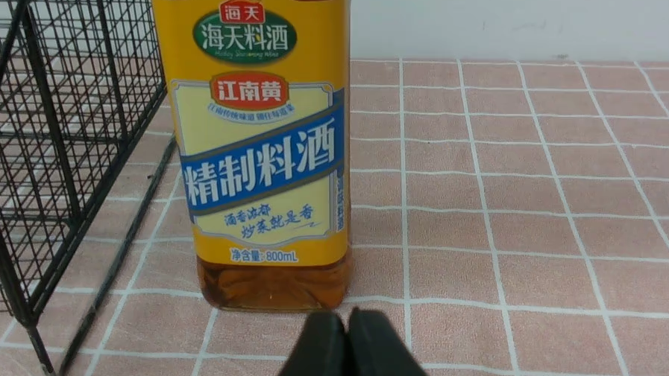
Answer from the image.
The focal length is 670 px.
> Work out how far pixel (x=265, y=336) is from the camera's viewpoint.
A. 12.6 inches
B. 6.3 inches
A
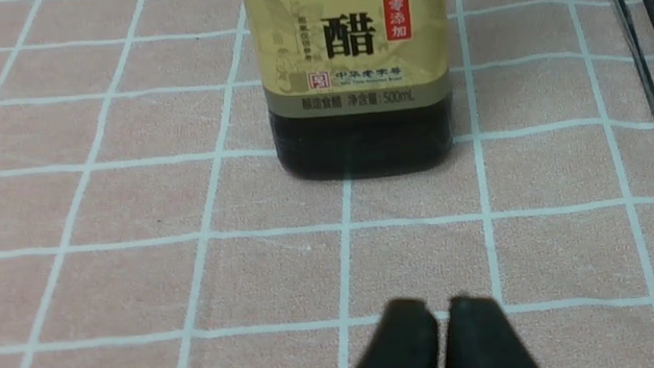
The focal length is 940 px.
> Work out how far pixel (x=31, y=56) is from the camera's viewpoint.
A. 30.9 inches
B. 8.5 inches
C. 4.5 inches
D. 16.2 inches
D
